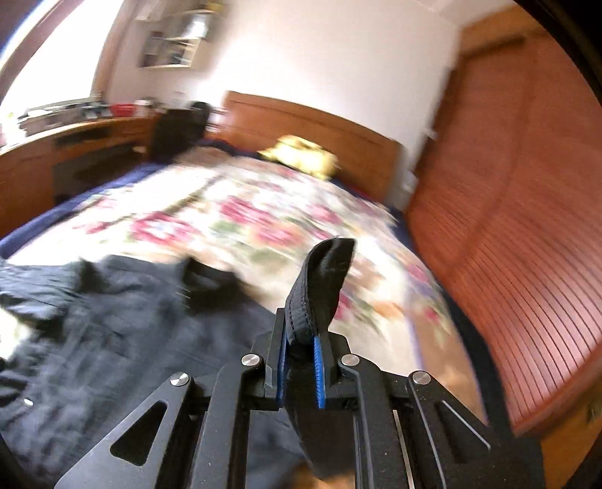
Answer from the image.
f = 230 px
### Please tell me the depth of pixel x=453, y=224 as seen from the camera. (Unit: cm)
About 112 cm.

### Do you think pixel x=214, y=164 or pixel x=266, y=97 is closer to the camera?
Pixel x=214, y=164.

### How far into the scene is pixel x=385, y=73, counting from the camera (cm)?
About 132 cm.

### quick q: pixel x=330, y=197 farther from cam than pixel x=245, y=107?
No.

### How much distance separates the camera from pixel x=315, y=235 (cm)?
About 90 cm.

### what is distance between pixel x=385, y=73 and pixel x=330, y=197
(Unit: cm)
About 117 cm.

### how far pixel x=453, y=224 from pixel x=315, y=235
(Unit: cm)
About 84 cm.

